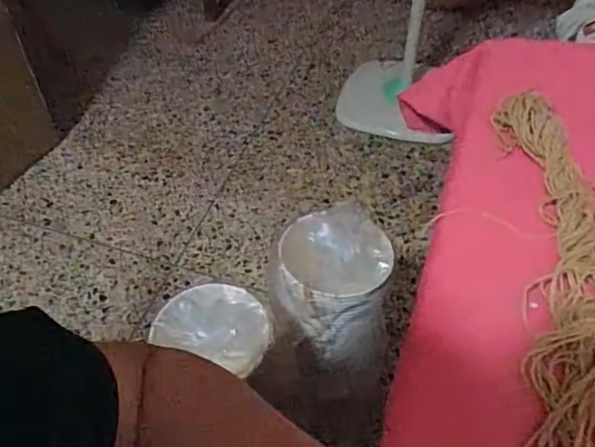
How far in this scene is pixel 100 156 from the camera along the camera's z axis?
5.563ft

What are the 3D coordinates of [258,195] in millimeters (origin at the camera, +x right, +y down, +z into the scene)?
(-110, -79, 1564)

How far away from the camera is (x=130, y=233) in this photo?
4.881 feet

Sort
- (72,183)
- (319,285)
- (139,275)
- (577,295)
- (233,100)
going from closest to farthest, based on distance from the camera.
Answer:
(577,295) < (319,285) < (139,275) < (72,183) < (233,100)

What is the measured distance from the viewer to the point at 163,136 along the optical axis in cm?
176.5

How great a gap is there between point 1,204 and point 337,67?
1258 mm

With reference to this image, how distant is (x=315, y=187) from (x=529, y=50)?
991 millimetres

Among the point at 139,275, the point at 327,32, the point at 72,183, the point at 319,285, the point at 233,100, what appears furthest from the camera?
the point at 327,32

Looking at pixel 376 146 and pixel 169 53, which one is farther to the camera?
pixel 169 53

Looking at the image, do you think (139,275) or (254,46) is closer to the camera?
(139,275)

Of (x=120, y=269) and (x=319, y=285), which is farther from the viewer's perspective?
(x=120, y=269)

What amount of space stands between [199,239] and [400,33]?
1.173 m

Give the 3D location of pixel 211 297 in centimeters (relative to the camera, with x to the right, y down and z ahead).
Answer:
(-11.8, 10.2, 76.6)

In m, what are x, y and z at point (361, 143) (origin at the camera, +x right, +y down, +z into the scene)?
(0.189, -0.238, 1.699)

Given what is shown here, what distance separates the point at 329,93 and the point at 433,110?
1287 millimetres

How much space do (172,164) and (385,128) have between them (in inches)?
26.01

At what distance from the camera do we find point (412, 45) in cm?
209.4

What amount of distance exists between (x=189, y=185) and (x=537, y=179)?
1255 millimetres

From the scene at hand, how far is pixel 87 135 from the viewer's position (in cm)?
176.8

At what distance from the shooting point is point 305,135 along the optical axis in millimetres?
1738

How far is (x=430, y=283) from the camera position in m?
0.407

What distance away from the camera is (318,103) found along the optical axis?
194.0 cm

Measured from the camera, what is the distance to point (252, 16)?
2.193 metres
